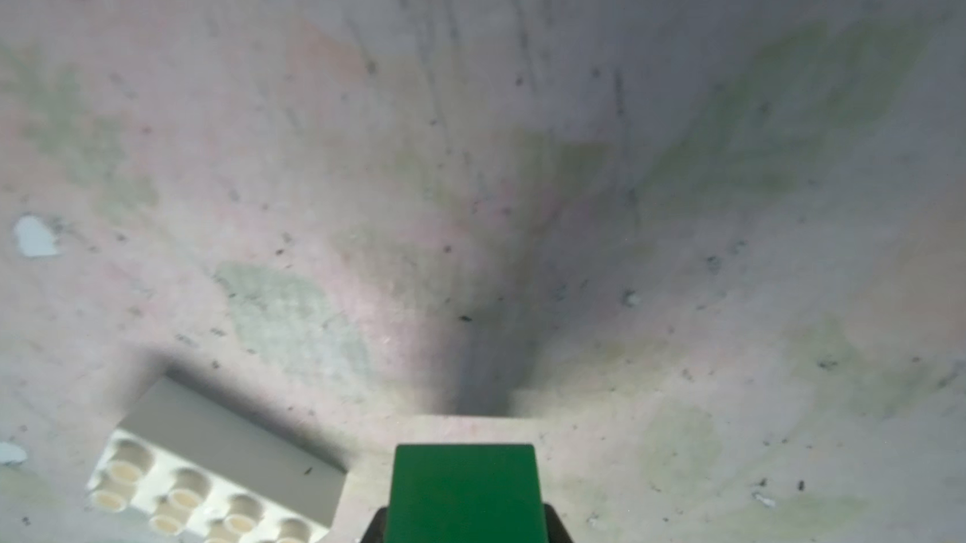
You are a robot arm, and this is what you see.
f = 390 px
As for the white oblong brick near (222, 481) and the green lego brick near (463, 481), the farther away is the white oblong brick.
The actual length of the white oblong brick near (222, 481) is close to 6.4 cm.
